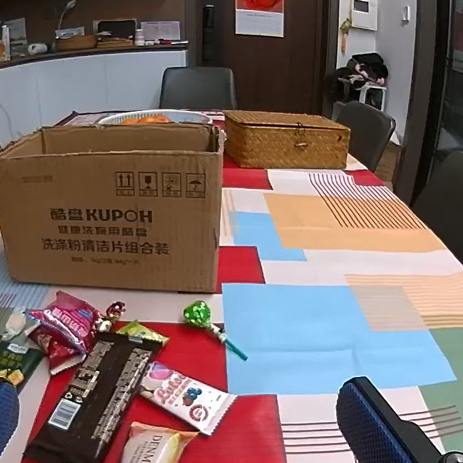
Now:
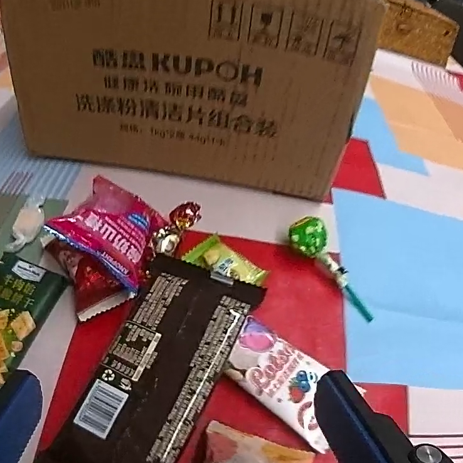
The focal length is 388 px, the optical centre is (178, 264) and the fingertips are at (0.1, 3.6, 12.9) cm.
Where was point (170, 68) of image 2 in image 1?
[97, 217]
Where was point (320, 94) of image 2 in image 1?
[189, 220]
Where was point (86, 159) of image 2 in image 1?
[52, 282]
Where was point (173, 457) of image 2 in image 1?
[108, 436]
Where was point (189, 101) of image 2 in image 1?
[111, 238]
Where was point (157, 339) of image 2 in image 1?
[96, 374]
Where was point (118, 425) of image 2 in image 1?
[74, 421]
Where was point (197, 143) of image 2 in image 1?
[120, 265]
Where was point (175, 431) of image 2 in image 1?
[109, 421]
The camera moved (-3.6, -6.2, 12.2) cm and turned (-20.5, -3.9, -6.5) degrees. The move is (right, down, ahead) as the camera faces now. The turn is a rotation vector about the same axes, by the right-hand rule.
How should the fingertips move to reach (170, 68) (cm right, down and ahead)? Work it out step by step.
In image 1: (97, 217)
Lens distortion: large, but it mostly cancels out here
With the camera's turn undone = (97, 217) rotated by (20.5, 3.9, 6.5) degrees = (131, 56)
Shift in x = 131 - 170 = -39 px
Pixels from centre = 131 - 178 = -47 px
Depth = (focal length × move right - pixels from centre × move ahead) / shift = (388 × (-3.6) - (-47) × 12.2) / (-39) = (-1396.8 - (-573.4)) / (-39) = -823.4 / (-39) = 21.1 cm
Right of the camera ≈ -0.5 cm
Down from the camera ≈ -11.7 cm
From the fingertips = (right, down, depth) - fingertips = (-0.5, -11.7, 21.1) - (0.1, 3.6, 12.9) = (-0.6, -15.3, 8.2) cm
Would closing now pinch that exact spot? no
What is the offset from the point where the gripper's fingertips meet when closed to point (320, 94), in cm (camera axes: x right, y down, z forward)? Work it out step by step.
In image 1: (189, 220)
Lens distortion: too large to triangulate
Depth ≈ 19.6 cm
Right of the camera ≈ 8.1 cm
Down from the camera ≈ -9.7 cm
From the fingertips = (right, down, depth) - fingertips = (8.1, -9.7, 19.6) - (0.1, 3.6, 12.9) = (8.0, -13.3, 6.7) cm
Would closing now pinch that exact spot? no
